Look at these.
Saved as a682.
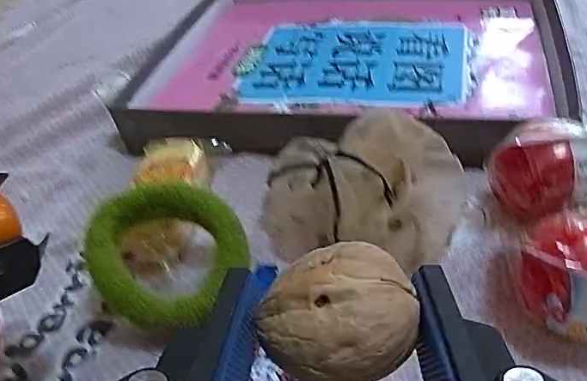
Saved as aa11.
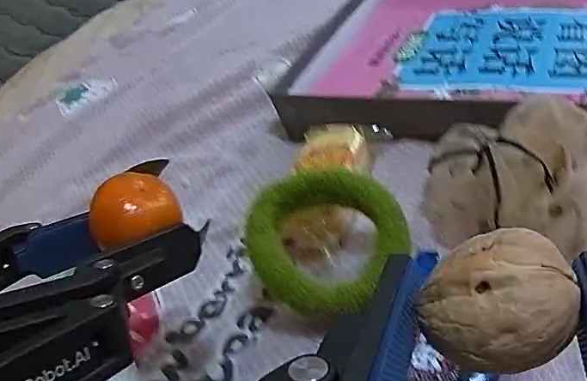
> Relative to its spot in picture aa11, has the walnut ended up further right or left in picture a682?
left
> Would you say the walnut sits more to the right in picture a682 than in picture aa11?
no
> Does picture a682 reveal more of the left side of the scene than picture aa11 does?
no
